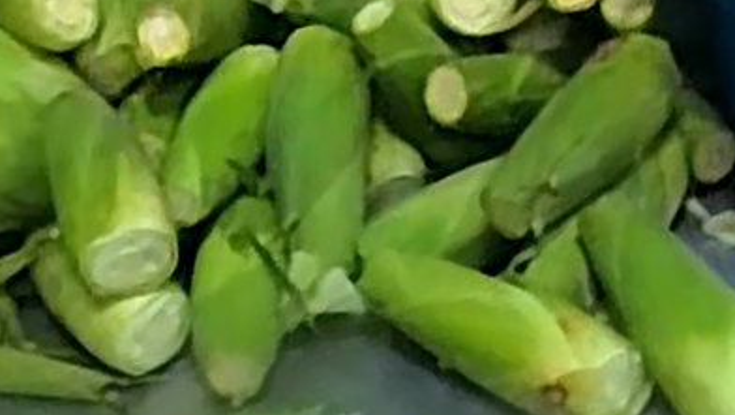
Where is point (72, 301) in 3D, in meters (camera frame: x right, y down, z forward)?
(-0.202, 0.064, 0.883)

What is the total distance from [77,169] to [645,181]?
0.403 m

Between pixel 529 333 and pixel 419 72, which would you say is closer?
pixel 529 333

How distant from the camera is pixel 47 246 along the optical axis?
2.934 feet

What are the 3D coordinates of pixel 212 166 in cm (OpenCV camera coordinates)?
(-11.7, -3.1, 96.8)

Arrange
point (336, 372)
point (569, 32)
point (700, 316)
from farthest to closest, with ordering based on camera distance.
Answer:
point (569, 32)
point (336, 372)
point (700, 316)

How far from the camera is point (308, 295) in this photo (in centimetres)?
87.0

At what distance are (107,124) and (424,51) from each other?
0.758ft

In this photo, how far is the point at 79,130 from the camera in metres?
0.894

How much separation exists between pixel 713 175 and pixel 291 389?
36.5 cm

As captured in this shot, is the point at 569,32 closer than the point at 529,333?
No

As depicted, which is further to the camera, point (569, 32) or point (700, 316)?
point (569, 32)

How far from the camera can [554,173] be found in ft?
2.754

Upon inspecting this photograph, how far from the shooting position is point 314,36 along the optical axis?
956 millimetres

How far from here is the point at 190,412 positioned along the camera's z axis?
861 mm

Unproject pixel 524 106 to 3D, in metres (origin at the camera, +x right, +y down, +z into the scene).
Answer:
(0.114, -0.074, 0.918)

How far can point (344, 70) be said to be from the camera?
3.111 feet

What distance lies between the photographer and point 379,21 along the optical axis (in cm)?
92.8

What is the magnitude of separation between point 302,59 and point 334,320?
0.215 m

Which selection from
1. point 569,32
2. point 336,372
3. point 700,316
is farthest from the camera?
point 569,32

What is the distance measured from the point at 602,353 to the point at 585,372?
1.6 cm

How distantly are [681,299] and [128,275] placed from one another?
0.375m

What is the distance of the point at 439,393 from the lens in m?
0.800
